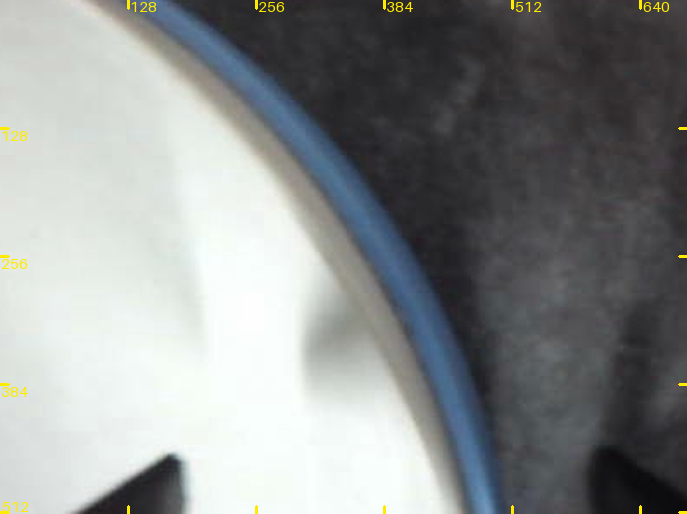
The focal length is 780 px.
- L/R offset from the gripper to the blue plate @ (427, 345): right by 4 mm
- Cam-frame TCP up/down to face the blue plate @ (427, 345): up
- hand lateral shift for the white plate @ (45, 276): left by 75 mm
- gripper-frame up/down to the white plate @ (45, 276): up by 14 mm
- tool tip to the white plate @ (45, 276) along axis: 54 mm
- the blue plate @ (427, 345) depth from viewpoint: 100 mm
